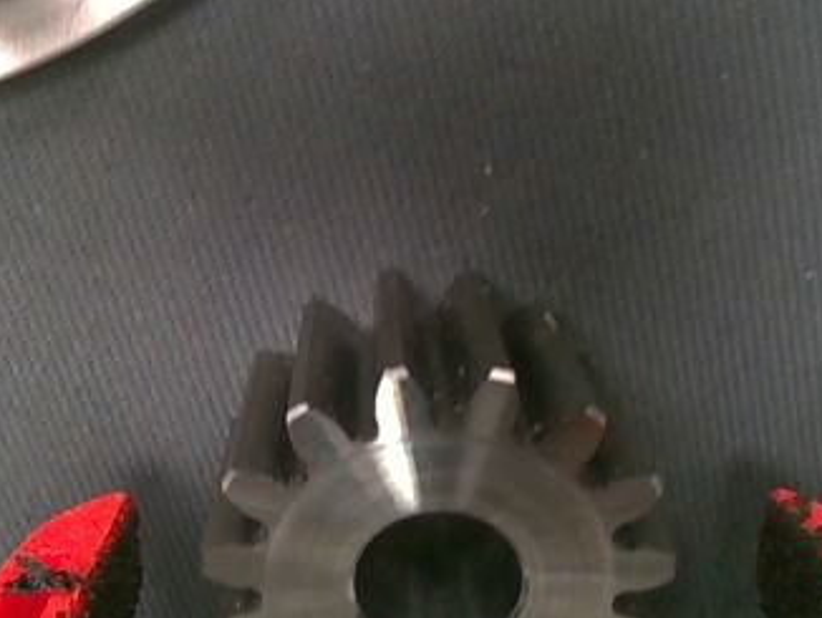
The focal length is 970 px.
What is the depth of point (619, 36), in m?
0.098
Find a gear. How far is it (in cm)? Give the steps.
Pixel: (417, 563)
Edges: (224, 464), (666, 580)
Size in the image = √((666 - 224)² + (580 - 464)²) = 457 px
Real size ≈ 4.1 cm
Depth = focal length × real size / size in the image = 970 × 4.1 / 457 = 8.7 cm
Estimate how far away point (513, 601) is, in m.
0.088
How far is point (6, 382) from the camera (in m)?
0.107
